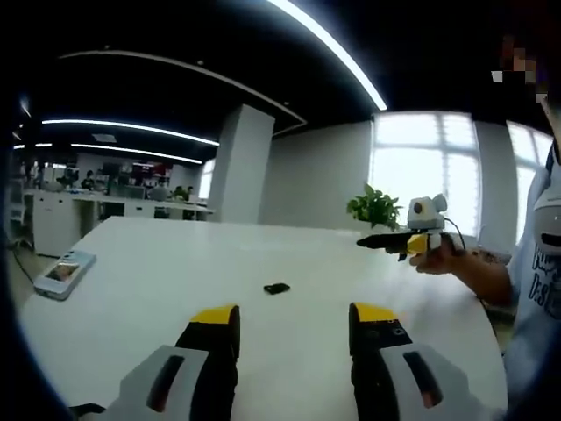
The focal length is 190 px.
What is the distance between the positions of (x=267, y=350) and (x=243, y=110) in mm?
3014

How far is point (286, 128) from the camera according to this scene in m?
3.367

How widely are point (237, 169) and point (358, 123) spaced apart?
1.941 metres

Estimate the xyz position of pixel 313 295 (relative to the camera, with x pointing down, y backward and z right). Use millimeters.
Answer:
(114, -252, 36)

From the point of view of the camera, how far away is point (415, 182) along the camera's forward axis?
5.806ft

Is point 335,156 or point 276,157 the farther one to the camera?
point 276,157

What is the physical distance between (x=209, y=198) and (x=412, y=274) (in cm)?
279.1

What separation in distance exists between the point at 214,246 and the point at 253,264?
0.146 meters

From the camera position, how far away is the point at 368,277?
35.5cm

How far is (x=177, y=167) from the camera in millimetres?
4756

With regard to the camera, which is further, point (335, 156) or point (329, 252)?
point (335, 156)

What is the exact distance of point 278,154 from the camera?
12.028 feet

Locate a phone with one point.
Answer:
(64,272)

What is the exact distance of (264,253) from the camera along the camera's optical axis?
0.453 m

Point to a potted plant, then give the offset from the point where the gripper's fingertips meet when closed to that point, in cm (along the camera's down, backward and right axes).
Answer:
[375,209], offset (-9.3, -81.4, 48.1)

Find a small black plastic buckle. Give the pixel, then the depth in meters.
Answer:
(277, 288), 0.256 meters

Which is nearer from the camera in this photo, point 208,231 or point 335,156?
point 208,231

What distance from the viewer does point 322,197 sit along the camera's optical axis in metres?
2.754

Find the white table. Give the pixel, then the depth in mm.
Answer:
(159, 289), 174 mm

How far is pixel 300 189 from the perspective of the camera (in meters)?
3.110

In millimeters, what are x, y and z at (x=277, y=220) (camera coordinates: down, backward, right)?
(67, -3451, -206)
